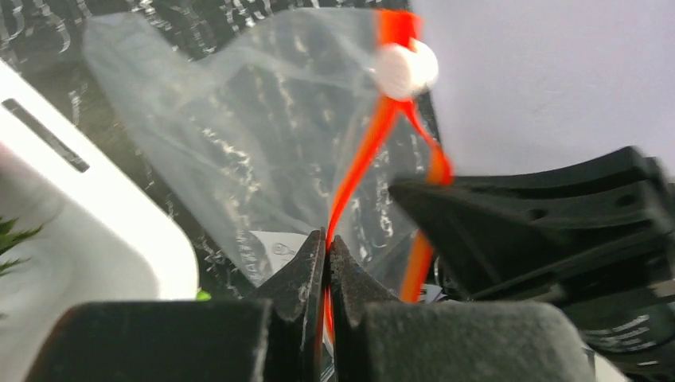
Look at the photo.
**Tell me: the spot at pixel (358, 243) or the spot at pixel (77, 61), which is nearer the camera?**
the spot at pixel (77, 61)

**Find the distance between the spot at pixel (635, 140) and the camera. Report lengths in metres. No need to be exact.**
0.58m

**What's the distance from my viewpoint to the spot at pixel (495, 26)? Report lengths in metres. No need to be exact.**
0.64m

